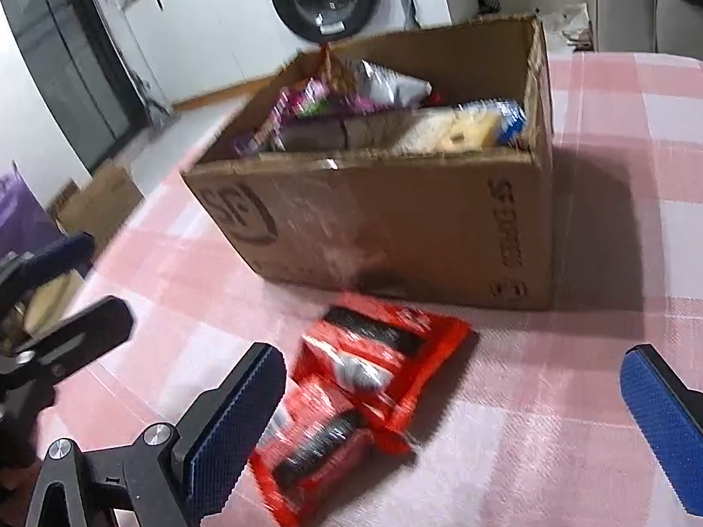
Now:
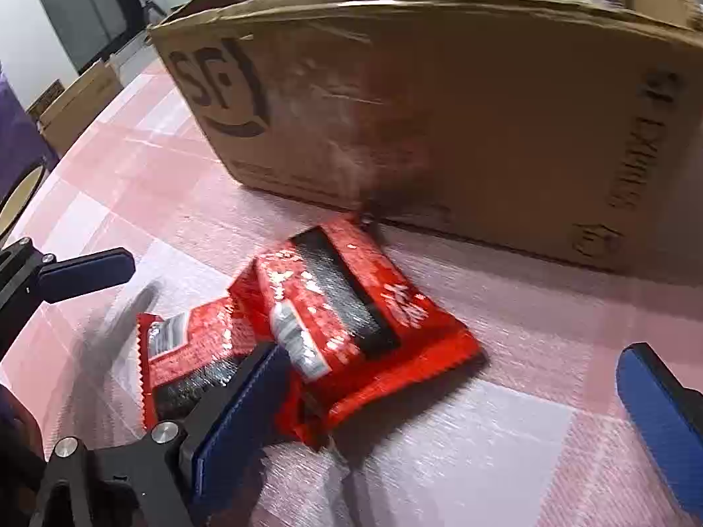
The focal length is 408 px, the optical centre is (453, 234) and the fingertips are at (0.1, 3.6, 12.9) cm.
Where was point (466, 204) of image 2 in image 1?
[416, 278]
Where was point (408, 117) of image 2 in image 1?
[365, 227]
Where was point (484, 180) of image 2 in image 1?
[421, 261]
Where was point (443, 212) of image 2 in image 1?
[403, 285]
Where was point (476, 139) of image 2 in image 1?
[408, 237]
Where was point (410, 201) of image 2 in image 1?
[380, 280]
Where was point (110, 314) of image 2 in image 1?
[169, 382]
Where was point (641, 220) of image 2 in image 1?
[531, 271]
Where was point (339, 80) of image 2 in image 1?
[317, 208]
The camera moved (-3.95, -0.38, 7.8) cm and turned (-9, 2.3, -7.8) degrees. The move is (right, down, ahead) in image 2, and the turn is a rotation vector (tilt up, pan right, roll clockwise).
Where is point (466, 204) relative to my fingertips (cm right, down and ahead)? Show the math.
In image 1: (416, 278)
Lens distortion: small
Corrected for the turn = (416, 278) rotated by (9, -2.3, 7.8) degrees = (398, 207)
Disparity in x = 398 - 466 = -68 px
Pixels from centre = 398 - 453 = -55 px
Depth = (focal length × move right - pixels from centre × move ahead) / disparity = (408 × (-3.95) - (-55) × 7.8) / (-68) = (-1611.6 - (-429)) / (-68) = -1182.6 / (-68) = 17.4 cm
Right of the camera = (x - centre x) × depth / focal length = (466 - 453) × 17.4 / 408 = 0.6 cm
Down from the camera = (y - centre y) × depth / focal length = (204 - 234) × 17.4 / 408 = -1.3 cm
From the fingertips = (right, down, depth) - fingertips = (0.6, -1.3, 17.4) - (0.1, 3.6, 12.9) = (0.5, -4.9, 4.5) cm
Between the fingers? no
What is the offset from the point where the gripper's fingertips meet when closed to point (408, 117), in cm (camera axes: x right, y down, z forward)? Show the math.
In image 1: (365, 227)
Lens distortion: small
Corrected for the turn = (365, 227) rotated by (9, -2.3, 7.8) degrees = (352, 149)
Disparity in x = 352 - 408 = -56 px
Pixels from centre = 352 - 453 = -101 px
Depth = (focal length × move right - pixels from centre × move ahead) / disparity = (408 × (-3.95) - (-101) × 7.8) / (-56) = (-1611.6 - (-787.8)) / (-56) = -823.8 / (-56) = 14.7 cm
Right of the camera = (x - centre x) × depth / focal length = (408 - 453) × 14.7 / 408 = -1.6 cm
Down from the camera = (y - centre y) × depth / focal length = (117 - 234) × 14.7 / 408 = -4.2 cm
From the fingertips = (right, down, depth) - fingertips = (-1.6, -4.2, 14.7) - (0.1, 3.6, 12.9) = (-1.7, -7.8, 1.8) cm
Between the fingers? no
